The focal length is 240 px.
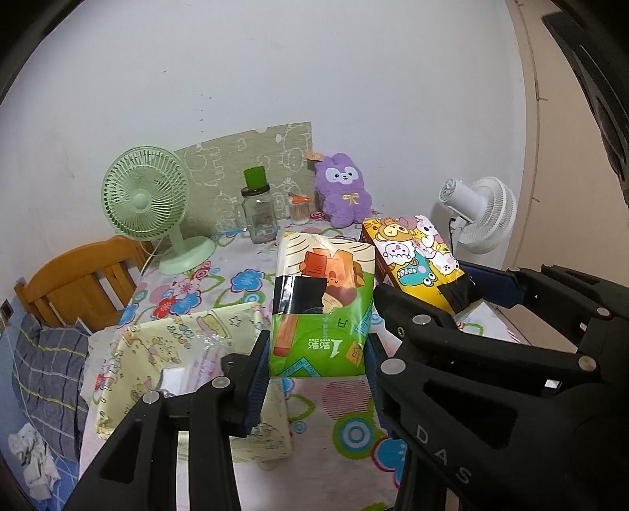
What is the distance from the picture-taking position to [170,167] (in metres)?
0.383

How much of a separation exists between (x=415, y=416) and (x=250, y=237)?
1.942ft

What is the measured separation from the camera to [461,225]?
2.321 ft

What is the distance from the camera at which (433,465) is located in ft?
0.126

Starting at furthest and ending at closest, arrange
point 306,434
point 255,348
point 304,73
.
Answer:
point 304,73, point 306,434, point 255,348

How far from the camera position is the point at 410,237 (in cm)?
13.3

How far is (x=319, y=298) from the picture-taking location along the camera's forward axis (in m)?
0.111

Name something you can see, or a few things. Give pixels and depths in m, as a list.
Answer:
- green tissue pack (322, 299): 0.111 m
- pale yellow fabric basket (157, 354): 0.267 m

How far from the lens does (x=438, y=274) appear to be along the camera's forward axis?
118 mm

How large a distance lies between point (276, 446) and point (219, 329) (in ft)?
0.499

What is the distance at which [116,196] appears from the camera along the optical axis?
0.349 m

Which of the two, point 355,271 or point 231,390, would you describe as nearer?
point 231,390

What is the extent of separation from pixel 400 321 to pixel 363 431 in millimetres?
195

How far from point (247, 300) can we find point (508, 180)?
49.06 inches

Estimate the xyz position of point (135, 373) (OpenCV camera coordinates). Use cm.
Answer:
(-22.9, 12.5, 22.4)

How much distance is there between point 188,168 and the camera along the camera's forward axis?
0.564 meters

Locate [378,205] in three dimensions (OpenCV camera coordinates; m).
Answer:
(0.207, -0.234, 0.777)

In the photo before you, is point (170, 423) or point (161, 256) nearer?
point (170, 423)
